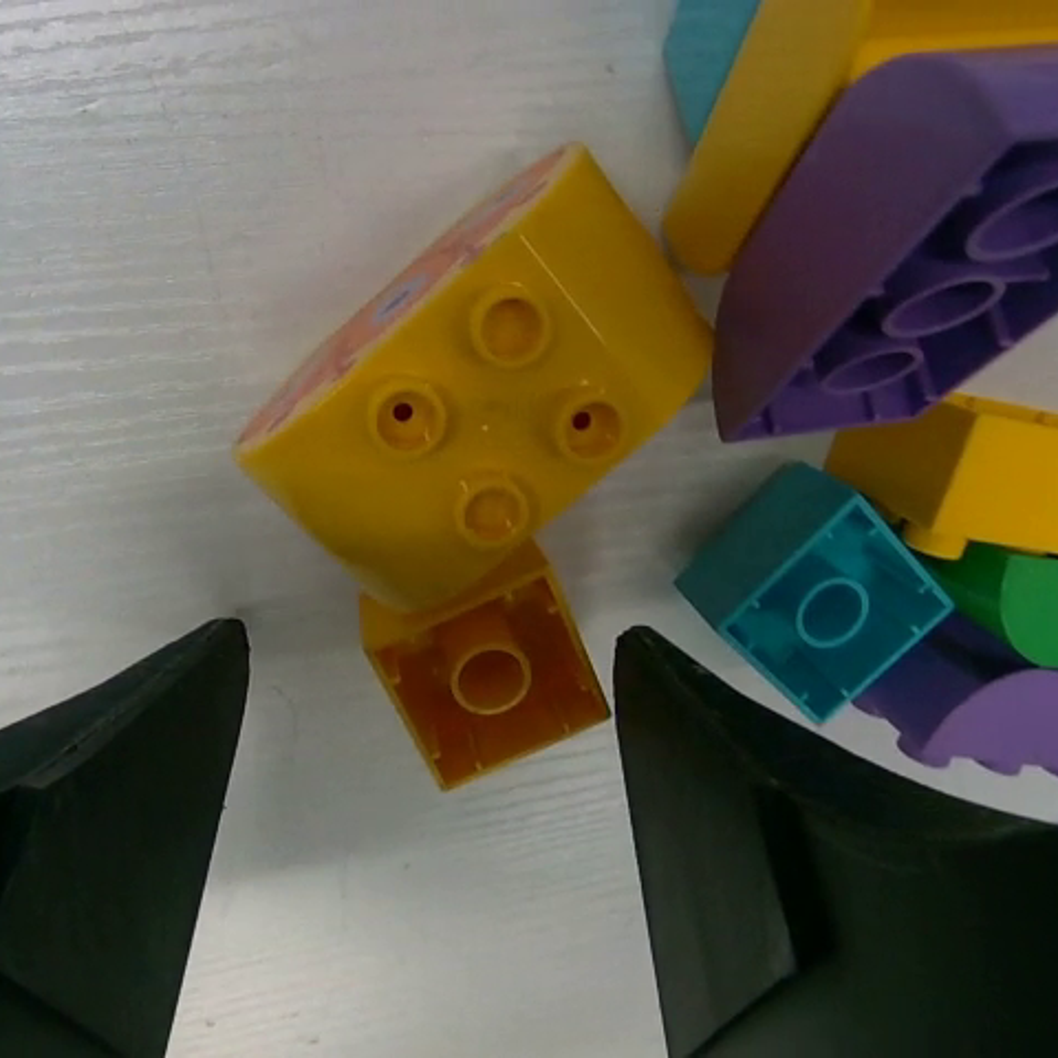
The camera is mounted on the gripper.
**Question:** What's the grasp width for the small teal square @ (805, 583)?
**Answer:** About 37 mm.

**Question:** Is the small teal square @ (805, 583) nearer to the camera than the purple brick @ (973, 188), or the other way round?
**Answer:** The purple brick.

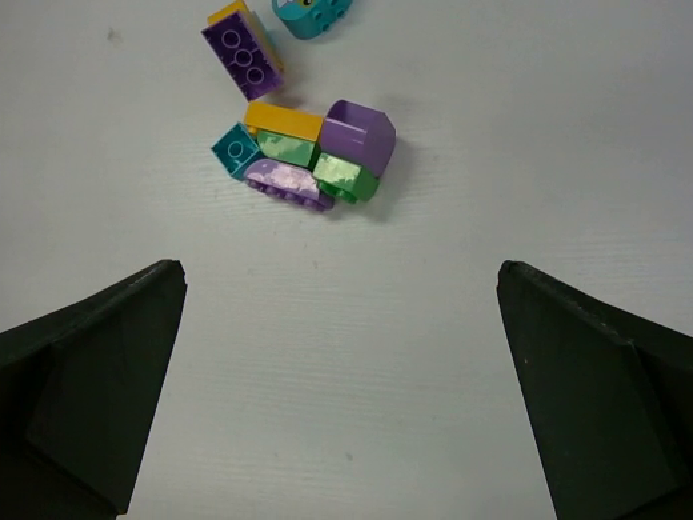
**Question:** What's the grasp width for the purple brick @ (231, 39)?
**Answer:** About 31 mm.

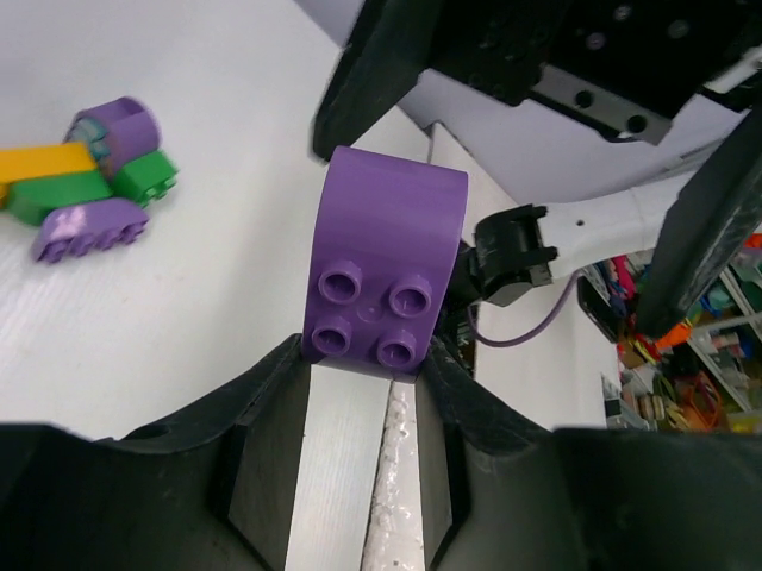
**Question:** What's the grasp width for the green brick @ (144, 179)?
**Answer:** About 26 mm.

